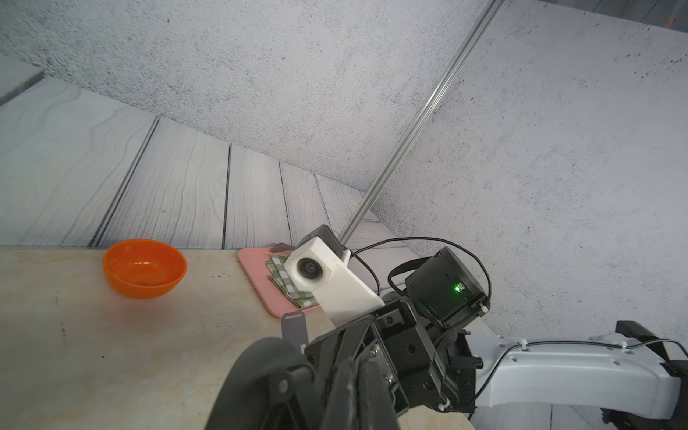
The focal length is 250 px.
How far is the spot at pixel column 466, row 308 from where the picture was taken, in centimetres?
21.9 centimetres
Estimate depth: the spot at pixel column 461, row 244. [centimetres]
72.8 centimetres
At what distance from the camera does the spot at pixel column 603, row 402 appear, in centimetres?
23.7 centimetres
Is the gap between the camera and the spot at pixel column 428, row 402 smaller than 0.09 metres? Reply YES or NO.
NO
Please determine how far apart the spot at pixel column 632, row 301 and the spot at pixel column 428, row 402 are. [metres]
0.658 metres
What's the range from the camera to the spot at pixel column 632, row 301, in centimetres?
50.0 centimetres
